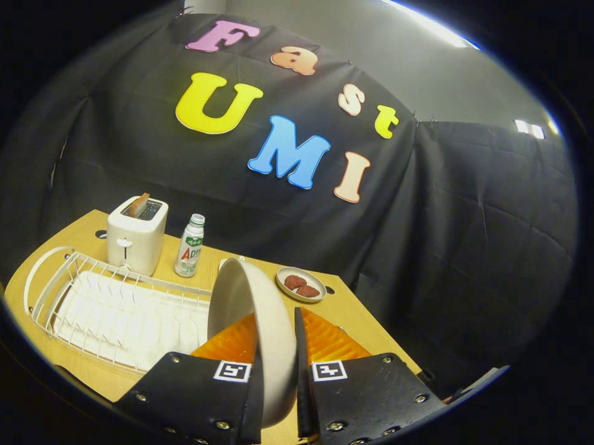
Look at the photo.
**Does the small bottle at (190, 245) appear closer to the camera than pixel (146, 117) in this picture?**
Yes

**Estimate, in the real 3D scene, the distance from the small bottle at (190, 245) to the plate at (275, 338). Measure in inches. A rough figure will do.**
17 inches

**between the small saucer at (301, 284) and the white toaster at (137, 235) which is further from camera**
The small saucer

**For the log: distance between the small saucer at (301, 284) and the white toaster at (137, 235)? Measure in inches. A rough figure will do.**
21 inches

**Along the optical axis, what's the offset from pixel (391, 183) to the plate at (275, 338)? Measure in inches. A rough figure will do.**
-43 inches

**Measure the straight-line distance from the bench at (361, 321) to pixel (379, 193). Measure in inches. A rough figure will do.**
34 inches

